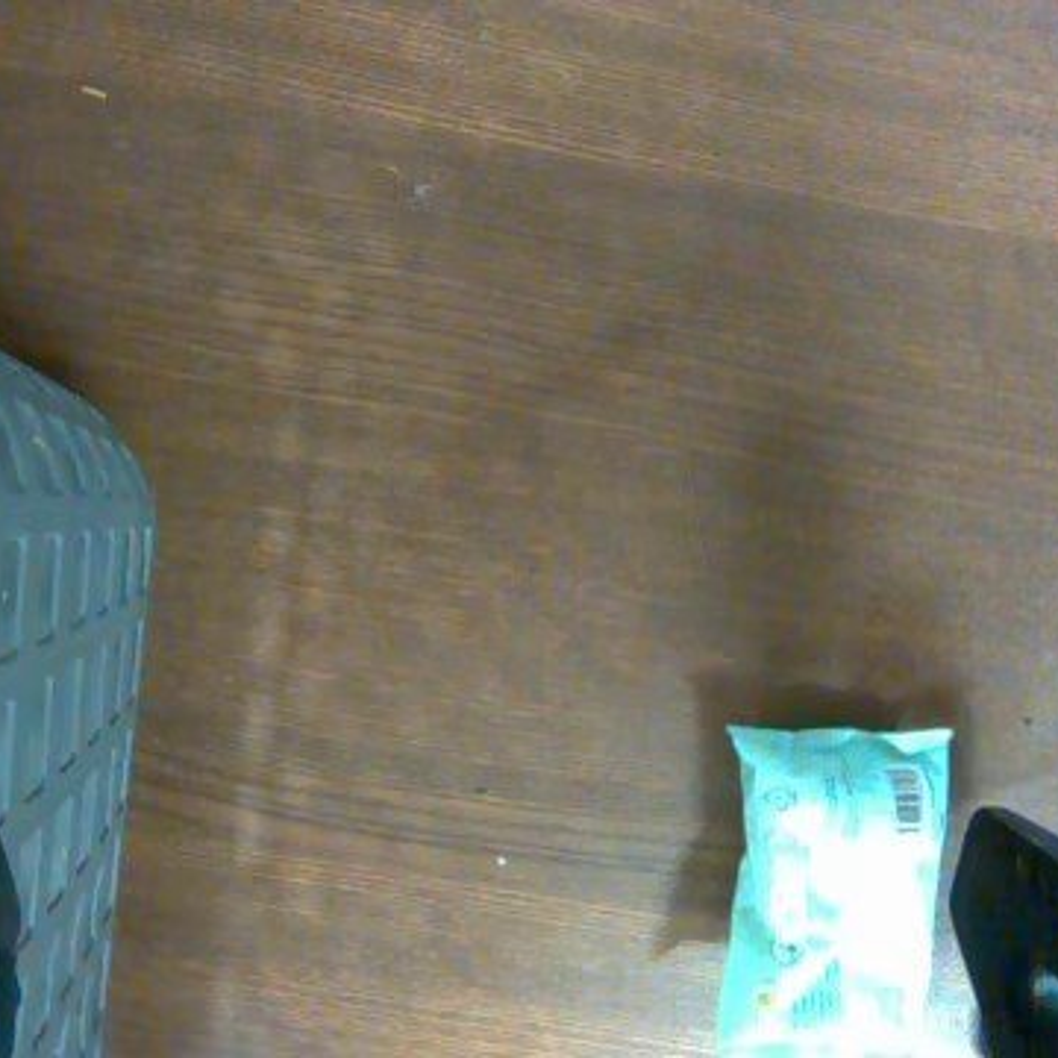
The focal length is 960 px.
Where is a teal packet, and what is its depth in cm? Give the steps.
Pixel: (844, 789)
Endpoints: (738, 888), (932, 895)
Span in the image = √((932 − 738)² + (895 − 888)²) = 194 px
Physical span ≈ 6.8 cm
Depth = focal length × physical span ÷ span in the image = 960 × 6.8 ÷ 194 = 33.6 cm
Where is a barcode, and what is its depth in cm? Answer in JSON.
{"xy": [909, 792], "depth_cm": 33.8}
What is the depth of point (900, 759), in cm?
34.6
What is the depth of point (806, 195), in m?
0.363
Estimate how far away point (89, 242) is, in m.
0.361
